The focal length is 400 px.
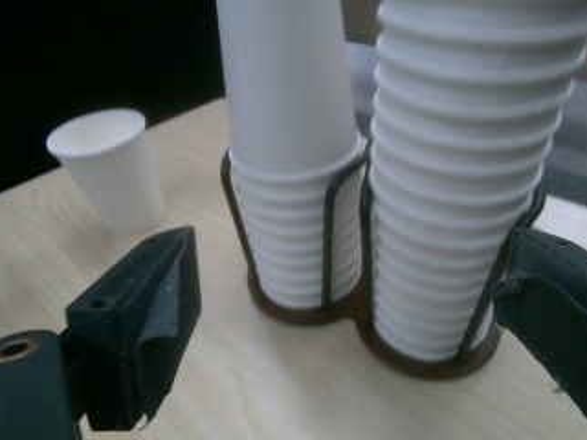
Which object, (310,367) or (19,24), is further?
(19,24)

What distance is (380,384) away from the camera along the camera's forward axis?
26.5 centimetres

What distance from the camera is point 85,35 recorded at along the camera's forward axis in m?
0.764

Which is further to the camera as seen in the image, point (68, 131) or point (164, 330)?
point (68, 131)

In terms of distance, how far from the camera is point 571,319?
7.0 cm

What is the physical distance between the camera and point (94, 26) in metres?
0.769

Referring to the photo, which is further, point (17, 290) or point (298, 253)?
point (17, 290)

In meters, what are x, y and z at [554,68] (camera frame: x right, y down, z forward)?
(0.101, -0.058, 0.147)

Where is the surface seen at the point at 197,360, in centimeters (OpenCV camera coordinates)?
(-7.1, 10.5, 30.0)

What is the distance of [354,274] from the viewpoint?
12.23 inches

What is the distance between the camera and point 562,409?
235mm

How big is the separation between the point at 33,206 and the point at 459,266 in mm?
489

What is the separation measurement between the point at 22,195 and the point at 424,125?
521 millimetres

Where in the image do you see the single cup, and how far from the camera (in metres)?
(109, 165), 0.366 metres

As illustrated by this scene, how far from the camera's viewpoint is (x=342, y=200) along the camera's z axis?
0.251 metres

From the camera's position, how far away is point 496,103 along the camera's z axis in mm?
156

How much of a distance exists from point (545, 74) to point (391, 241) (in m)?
0.102

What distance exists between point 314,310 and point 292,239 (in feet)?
0.241
